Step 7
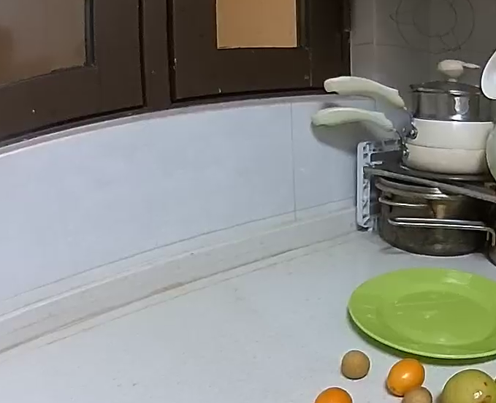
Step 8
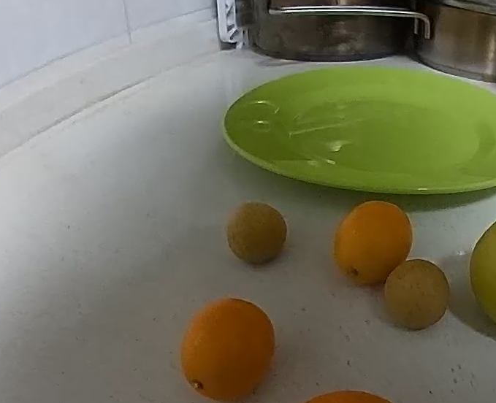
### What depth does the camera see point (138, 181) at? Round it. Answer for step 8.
Approx. 30 centimetres.

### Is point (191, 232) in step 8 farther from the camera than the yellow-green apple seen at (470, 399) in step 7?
Nope.

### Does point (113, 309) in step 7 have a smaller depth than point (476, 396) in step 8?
Nope.

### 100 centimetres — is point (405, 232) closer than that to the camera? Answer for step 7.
Yep.

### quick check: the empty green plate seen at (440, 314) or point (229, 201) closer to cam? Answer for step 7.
The empty green plate seen at (440, 314).

